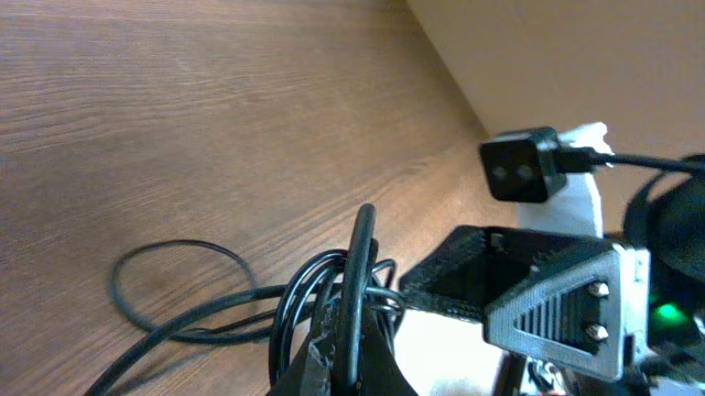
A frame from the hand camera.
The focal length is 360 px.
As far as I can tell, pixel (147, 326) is 24.5 cm from the camera.
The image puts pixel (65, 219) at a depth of 23.7 cm.
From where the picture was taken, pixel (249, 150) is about 36.6 cm away.
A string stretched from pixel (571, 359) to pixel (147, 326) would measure 25.5 cm.
